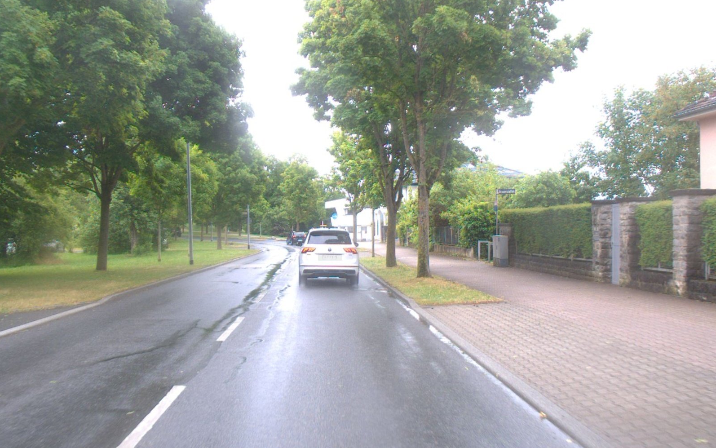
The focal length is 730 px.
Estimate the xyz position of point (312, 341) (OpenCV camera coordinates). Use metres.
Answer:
(-0.65, 1.61, 10.41)

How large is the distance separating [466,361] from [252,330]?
12.8 feet

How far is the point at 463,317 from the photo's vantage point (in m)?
12.7

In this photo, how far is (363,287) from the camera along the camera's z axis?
1992cm

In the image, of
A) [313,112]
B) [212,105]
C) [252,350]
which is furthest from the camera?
[313,112]

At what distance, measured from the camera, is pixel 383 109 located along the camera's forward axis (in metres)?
23.7

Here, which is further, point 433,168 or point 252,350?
point 433,168

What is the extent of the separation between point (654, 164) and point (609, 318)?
2891cm

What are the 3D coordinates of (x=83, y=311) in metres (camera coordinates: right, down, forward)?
(-5.31, 1.61, 13.87)

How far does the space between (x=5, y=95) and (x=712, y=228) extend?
1454 cm

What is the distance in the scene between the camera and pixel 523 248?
27.2 meters

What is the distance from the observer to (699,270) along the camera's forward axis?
14.9 m

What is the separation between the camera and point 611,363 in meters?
8.06

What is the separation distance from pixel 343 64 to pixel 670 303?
10010 mm

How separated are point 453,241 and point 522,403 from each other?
116 ft

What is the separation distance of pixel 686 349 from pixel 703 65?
27.3m

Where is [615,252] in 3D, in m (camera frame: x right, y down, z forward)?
(6.56, 0.70, 18.72)

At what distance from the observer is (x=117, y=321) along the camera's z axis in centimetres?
1226

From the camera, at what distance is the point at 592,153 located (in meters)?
36.3

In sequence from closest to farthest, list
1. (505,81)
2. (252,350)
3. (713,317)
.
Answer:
(252,350)
(713,317)
(505,81)

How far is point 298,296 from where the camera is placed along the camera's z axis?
17.1 meters

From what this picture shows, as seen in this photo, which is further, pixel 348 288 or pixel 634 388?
pixel 348 288

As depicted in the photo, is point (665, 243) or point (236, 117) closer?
point (665, 243)
